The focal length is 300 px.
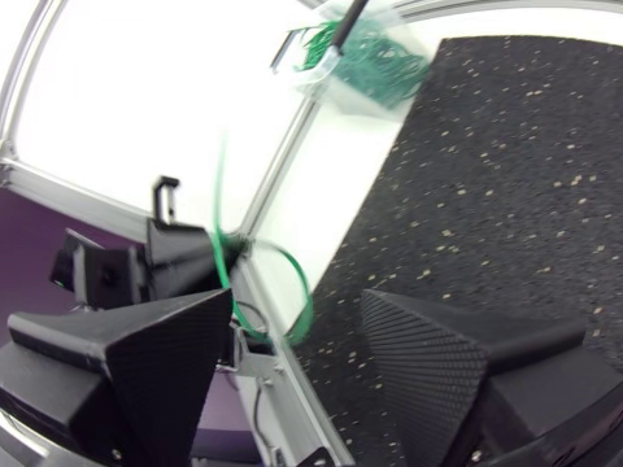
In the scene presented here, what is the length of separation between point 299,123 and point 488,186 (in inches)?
21.25

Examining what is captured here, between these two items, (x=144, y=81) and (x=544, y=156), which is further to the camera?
(x=144, y=81)

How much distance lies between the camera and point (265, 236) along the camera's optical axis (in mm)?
734

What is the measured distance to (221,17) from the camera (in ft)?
1.818

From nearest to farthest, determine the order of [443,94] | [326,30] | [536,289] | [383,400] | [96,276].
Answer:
[96,276] < [536,289] < [383,400] < [443,94] < [326,30]

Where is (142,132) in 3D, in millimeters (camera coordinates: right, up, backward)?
(-412, 242, -605)

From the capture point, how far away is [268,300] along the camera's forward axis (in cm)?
60.4

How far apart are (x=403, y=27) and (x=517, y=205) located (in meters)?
0.311

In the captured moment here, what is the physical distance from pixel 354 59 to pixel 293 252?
1.246 feet

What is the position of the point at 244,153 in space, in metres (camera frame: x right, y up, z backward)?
(-0.172, 0.205, -0.729)

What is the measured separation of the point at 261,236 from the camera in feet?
2.471

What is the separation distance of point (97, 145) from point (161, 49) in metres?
0.284

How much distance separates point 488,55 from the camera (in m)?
0.298

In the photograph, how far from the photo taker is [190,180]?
0.704 meters

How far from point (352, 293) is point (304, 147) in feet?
1.425

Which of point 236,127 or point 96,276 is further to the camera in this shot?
point 236,127

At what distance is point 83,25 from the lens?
1.355 feet

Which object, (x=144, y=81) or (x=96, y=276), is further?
(x=144, y=81)

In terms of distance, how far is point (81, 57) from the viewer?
1.482ft

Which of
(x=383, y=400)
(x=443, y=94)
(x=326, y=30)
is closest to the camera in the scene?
(x=383, y=400)

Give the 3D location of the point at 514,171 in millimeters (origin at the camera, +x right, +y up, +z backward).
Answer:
(212, 61, -249)

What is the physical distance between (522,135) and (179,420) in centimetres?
35.7

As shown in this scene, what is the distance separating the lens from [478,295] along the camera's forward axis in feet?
0.831
